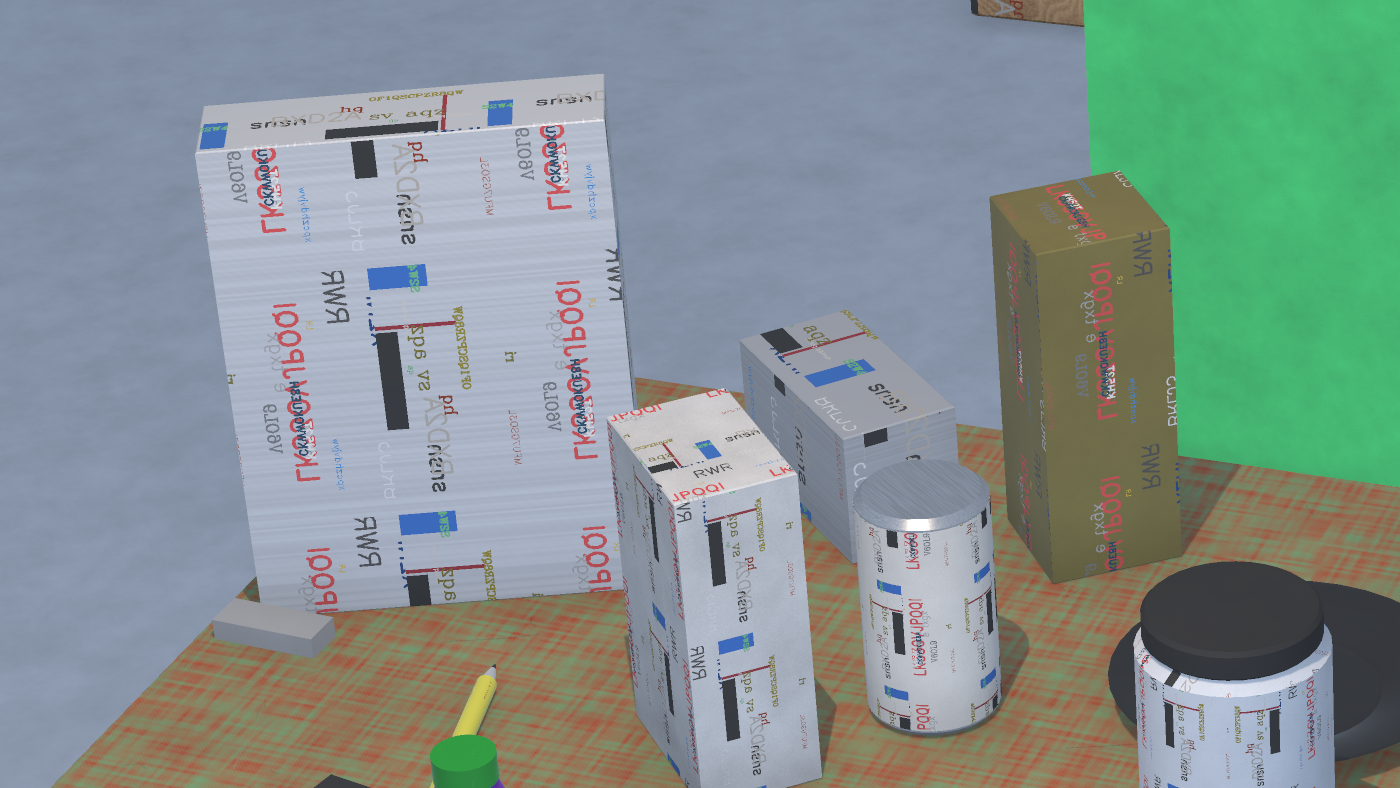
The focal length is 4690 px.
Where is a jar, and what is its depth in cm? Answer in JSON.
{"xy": [1234, 681], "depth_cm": 205.9}
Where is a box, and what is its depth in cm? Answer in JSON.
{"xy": [715, 593], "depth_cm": 219.0}
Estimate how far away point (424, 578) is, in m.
2.422
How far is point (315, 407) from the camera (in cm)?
237.3
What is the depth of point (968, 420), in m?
3.956
